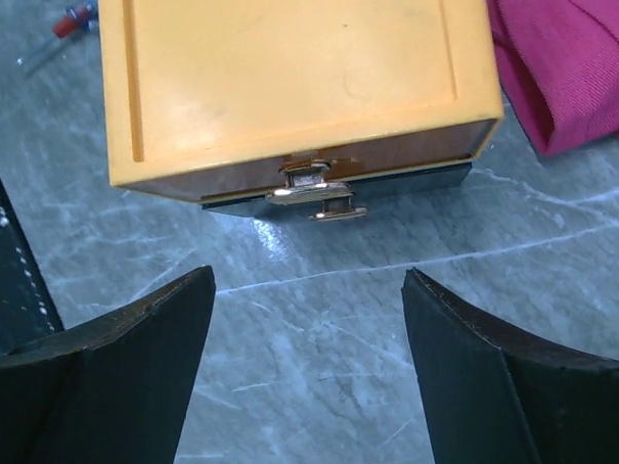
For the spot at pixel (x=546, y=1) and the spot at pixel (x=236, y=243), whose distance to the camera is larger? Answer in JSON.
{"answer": "spot at pixel (x=236, y=243)"}

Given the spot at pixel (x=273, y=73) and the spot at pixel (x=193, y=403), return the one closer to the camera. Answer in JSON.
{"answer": "spot at pixel (x=273, y=73)"}

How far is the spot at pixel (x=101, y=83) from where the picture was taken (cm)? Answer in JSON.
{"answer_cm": 36.4}

